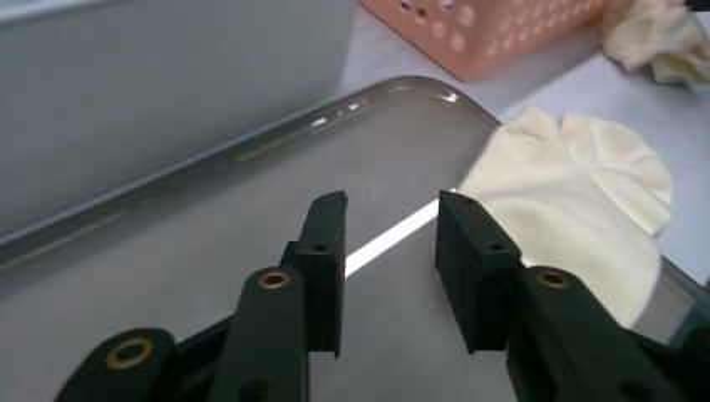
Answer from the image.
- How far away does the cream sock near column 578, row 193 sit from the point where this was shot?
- I'd estimate 6.2 inches.
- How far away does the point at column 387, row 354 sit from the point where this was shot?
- I'd estimate 5.0 inches.
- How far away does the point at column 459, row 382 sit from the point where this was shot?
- I'd estimate 4.9 inches.
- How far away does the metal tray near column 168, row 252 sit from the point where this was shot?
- I'd estimate 5.4 inches.
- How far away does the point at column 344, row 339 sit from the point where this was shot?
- I'd estimate 5.0 inches.
